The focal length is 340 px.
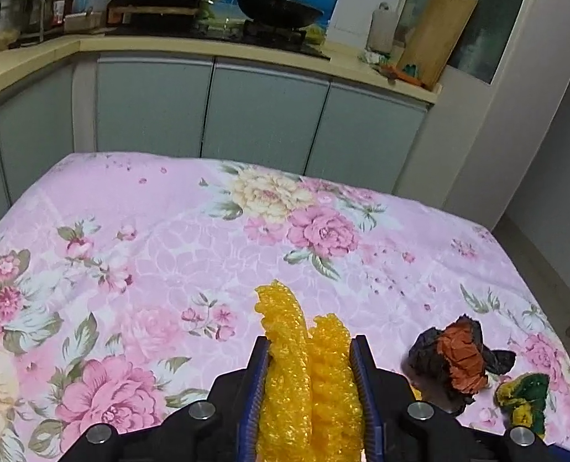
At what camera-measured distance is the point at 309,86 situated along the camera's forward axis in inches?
39.02

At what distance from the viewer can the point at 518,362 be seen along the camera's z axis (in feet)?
0.873

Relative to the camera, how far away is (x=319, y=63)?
958 millimetres

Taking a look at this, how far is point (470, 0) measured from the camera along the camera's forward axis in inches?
32.93

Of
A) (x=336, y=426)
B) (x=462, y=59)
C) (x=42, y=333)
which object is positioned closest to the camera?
(x=336, y=426)

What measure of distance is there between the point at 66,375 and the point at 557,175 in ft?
8.306

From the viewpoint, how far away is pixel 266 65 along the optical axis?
93.9cm

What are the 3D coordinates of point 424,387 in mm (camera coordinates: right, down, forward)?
(110, 123, 233)

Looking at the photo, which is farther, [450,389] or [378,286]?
[378,286]

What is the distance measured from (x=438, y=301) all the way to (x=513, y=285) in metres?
0.159

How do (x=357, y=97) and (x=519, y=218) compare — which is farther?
(x=519, y=218)

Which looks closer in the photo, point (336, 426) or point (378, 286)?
point (336, 426)

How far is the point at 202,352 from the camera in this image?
22.3cm

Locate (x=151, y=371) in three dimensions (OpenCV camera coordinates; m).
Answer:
(-0.091, 0.091, 0.201)

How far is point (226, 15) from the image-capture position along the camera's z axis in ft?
4.120

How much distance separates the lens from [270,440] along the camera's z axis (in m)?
0.082

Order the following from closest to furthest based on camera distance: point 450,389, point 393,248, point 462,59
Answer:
1. point 450,389
2. point 393,248
3. point 462,59

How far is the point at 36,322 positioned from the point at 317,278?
245 mm

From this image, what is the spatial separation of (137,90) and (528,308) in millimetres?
1072

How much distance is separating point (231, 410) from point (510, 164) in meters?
1.187

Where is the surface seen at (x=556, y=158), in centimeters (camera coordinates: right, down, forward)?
(179.6, -54.9, 171.8)

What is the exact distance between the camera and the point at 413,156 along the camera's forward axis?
1183mm

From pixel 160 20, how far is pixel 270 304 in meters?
1.176
